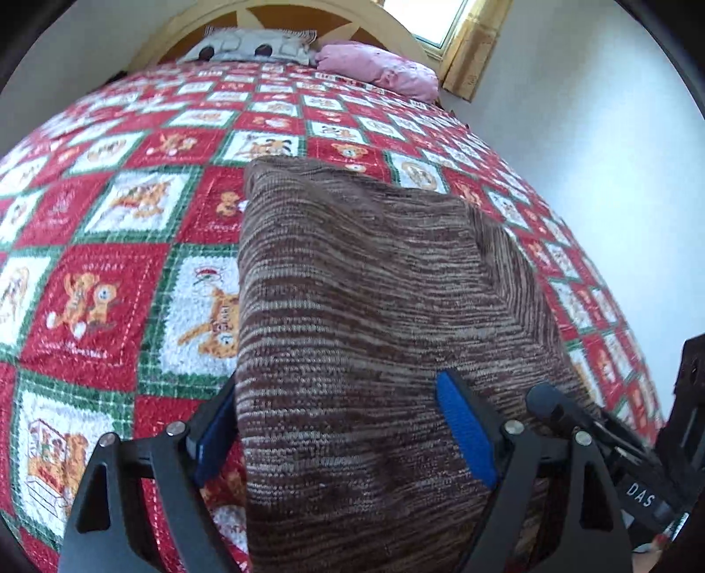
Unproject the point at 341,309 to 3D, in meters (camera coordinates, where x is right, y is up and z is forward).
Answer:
(-0.001, -0.003, 0.105)

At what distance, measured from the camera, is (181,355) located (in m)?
0.108

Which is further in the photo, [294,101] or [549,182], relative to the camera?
[549,182]

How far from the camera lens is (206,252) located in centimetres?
14.5

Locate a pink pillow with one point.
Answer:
(379, 66)

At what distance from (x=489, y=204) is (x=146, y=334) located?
41.3 cm

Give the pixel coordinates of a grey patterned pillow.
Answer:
[251, 44]

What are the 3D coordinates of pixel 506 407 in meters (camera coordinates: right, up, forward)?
(0.087, -0.057, 0.118)

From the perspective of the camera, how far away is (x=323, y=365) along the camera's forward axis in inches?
3.44

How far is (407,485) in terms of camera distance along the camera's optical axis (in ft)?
0.284

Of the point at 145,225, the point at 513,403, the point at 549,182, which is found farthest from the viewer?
the point at 549,182

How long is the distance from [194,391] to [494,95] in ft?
7.009

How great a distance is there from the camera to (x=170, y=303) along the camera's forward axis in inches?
4.71

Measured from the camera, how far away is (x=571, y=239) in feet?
1.478

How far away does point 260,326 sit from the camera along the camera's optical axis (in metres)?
0.088

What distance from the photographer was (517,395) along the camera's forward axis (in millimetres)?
123

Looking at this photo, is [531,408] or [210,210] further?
[210,210]

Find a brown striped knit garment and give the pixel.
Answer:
(366, 309)

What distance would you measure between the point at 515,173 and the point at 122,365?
0.908 m

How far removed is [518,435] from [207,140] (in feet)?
1.065
